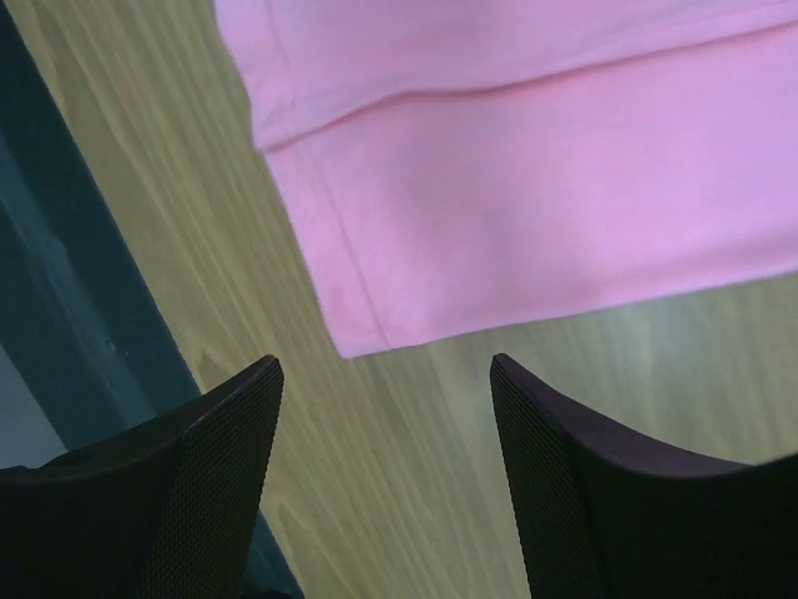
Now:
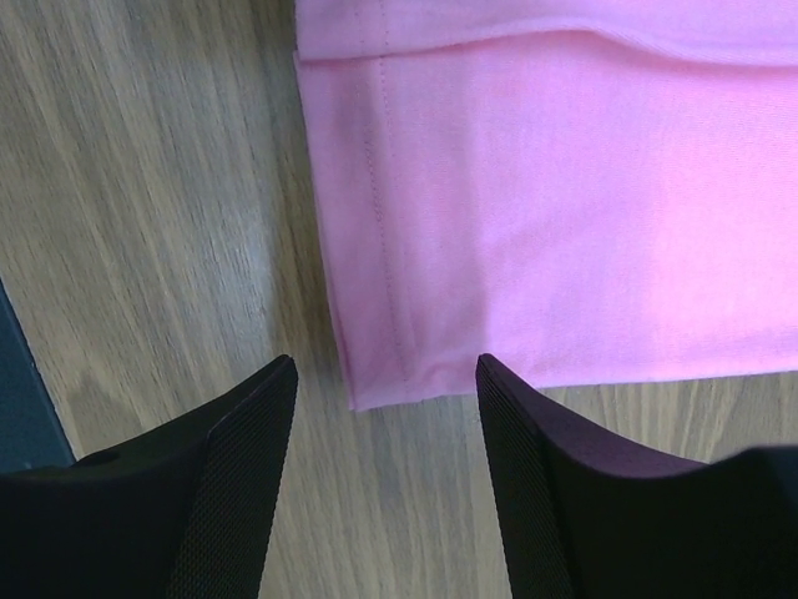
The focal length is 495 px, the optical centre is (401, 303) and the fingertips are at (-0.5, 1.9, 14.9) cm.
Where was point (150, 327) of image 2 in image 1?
[229, 319]
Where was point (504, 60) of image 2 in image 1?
[377, 120]
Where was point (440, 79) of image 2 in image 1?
[341, 143]
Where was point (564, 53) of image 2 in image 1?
[413, 105]
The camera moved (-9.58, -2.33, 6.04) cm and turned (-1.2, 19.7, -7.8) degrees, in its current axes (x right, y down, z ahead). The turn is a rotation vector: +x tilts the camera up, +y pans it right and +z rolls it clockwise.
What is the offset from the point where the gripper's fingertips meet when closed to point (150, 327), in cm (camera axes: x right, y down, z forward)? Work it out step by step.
In image 1: (229, 319)
Lens distortion: small
With the camera's turn undone = (229, 319) rotated by (1.2, -19.7, 7.8) degrees = (3, 269)
Disparity in x = 3 − 150 = -147 px
Pixels from centre = 3 − 401 = -398 px
Depth = (focal length × move right − pixels from centre × move ahead) ÷ disparity = (495 × (-9.58) − (-398) × 6.04) ÷ (-147) = (-4742.1 − (-2403.92)) ÷ (-147) = -2338.18 ÷ (-147) = 15.9 cm
Right of the camera = (x − centre x) × depth ÷ focal length = (150 − 401) × 15.9 ÷ 495 = -8.1 cm
Down from the camera = (y − centre y) × depth ÷ focal length = (327 − 303) × 15.9 ÷ 495 = 0.8 cm
Offset = (right, down, depth) − fingertips = (-8.1, 0.8, 15.9) − (-0.5, 1.9, 14.9) = (-7.6, -1.1, 1.0) cm
Between the fingers? no
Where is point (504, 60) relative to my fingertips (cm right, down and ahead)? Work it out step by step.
In image 1: (377, 120)
Lens distortion: small
With the camera's turn undone = (377, 120) rotated by (1.2, -19.7, 7.8) degrees = (225, 81)
Disparity in x = 225 − 504 = -279 px
Pixels from centre = 225 − 401 = -176 px
Depth = (focal length × move right − pixels from centre × move ahead) ÷ disparity = (495 × (-9.58) − (-176) × 6.04) ÷ (-279) = (-4742.1 − (-1063.04)) ÷ (-279) = -3679.06 ÷ (-279) = 13.2 cm
Right of the camera = (x − centre x) × depth ÷ focal length = (504 − 401) × 13.2 ÷ 495 = 2.7 cm
Down from the camera = (y − centre y) × depth ÷ focal length = (60 − 303) × 13.2 ÷ 495 = -6.5 cm
Offset = (right, down, depth) − fingertips = (2.7, -6.5, 13.2) − (-0.5, 1.9, 14.9) = (3.2, -8.4, -1.7) cm
Between the fingers? no
